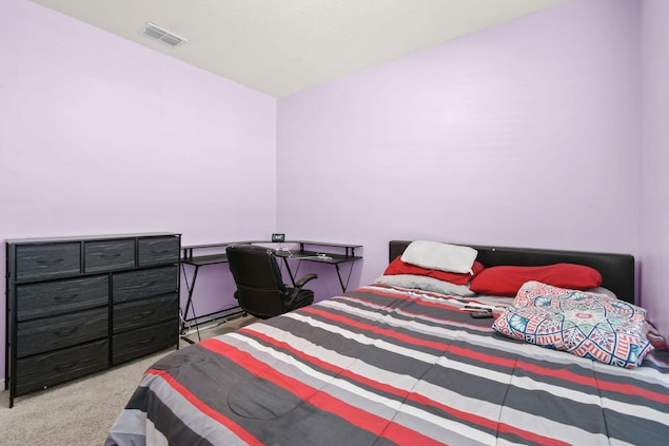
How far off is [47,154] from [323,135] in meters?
2.58

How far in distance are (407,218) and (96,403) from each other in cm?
288

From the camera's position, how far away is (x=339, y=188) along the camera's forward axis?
362 centimetres

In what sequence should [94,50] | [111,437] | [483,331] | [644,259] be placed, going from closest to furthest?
1. [111,437]
2. [483,331]
3. [644,259]
4. [94,50]

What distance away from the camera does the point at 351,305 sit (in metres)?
2.06

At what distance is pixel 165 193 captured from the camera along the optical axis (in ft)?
10.3

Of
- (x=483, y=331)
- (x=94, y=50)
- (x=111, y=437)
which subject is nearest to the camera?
(x=111, y=437)

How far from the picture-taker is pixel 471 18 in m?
2.48

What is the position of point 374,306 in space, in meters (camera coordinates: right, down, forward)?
(0.27, 0.56, 2.03)

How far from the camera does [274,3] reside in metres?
2.27

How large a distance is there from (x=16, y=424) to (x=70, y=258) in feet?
3.38

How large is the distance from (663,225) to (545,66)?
1.46 meters

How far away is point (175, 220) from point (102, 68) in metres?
1.49

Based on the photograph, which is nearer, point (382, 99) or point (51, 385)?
point (51, 385)

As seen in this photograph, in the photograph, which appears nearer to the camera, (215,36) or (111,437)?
(111,437)

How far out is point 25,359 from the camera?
2.04m

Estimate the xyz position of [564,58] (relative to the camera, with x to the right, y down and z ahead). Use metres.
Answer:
(1.76, -1.26, 2.33)

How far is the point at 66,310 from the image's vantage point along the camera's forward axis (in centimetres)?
220

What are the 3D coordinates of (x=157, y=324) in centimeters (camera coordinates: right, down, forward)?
(-157, 90, 269)

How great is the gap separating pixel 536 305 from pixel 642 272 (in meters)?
1.09

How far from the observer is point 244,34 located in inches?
106

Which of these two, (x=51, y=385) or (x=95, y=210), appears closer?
(x=51, y=385)

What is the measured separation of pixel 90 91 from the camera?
8.56 ft
